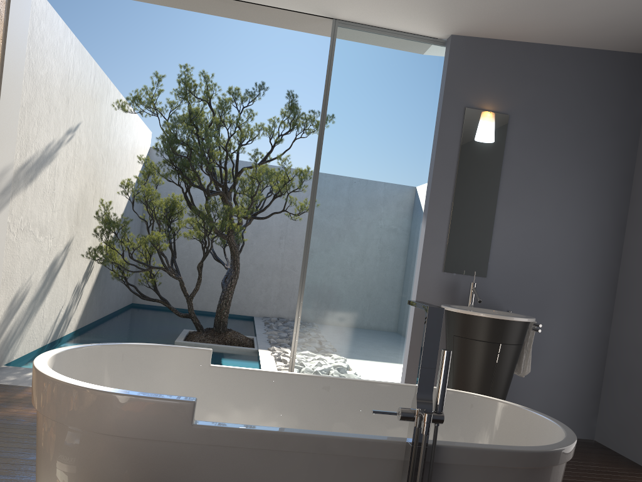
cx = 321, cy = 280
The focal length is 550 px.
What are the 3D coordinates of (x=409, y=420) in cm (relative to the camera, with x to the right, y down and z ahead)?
(28, 44, 175)

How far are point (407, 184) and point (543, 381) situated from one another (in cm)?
193

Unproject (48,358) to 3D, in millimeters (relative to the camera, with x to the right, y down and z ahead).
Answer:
(-983, 277, 2001)

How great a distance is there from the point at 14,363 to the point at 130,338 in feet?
6.40

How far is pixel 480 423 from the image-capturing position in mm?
2632

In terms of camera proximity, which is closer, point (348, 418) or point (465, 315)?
point (348, 418)

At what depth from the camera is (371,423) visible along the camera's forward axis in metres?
2.65

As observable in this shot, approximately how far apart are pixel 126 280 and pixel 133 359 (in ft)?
15.7

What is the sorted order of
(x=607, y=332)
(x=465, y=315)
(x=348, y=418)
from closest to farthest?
(x=348, y=418) < (x=465, y=315) < (x=607, y=332)

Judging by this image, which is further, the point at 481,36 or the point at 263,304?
the point at 263,304

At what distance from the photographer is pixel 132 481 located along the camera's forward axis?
1721mm

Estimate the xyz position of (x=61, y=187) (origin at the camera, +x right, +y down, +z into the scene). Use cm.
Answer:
(-253, -92, 542)

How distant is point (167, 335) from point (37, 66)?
12.1 feet

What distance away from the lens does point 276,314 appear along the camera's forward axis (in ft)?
33.3

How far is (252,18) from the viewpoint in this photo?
436 centimetres

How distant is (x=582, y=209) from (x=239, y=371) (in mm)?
3247

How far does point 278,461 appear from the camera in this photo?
1.76m

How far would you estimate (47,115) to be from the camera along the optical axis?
4.83 metres

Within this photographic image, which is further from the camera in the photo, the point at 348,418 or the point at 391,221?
the point at 391,221

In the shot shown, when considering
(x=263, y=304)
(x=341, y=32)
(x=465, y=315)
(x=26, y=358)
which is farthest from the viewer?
(x=263, y=304)

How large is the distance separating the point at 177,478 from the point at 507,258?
3.36 meters

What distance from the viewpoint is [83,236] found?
6354 mm

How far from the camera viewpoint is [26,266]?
478 centimetres
